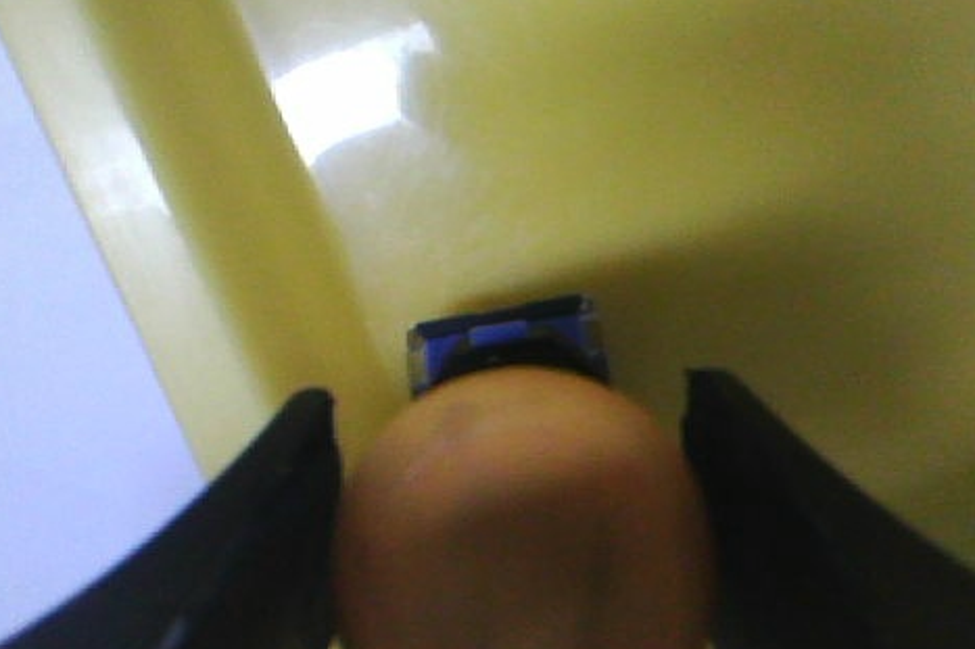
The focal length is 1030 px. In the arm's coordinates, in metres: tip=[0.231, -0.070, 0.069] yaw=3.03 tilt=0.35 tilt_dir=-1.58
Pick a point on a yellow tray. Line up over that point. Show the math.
Yellow tray: at (748, 26)
Going straight down, the gripper lands at: (528, 462)
Gap right in the image ≈ 0.035 m
Gap up in the image ≈ 0.055 m
Image right, in the arm's axes = (cos(yaw), sin(yaw)) = (cos(3.03), sin(3.03)) = (-0.994, 0.111)
Image up, in the arm's axes = (-sin(yaw), cos(yaw)) = (-0.111, -0.994)
Move = gap right · image right + gap up · image up = 0.035 · (-0.994, 0.111) + 0.055 · (-0.111, -0.994) = (-0.041, -0.051) m
New position = tip + move = (0.231, -0.070) + (-0.041, -0.051) = (0.190, -0.121) m
Length of the move = √((-0.041)² + (-0.051)²) = 0.065 m
Lined up before the move (within 0.02 m)? 0.065 ≥ 0.02, so no
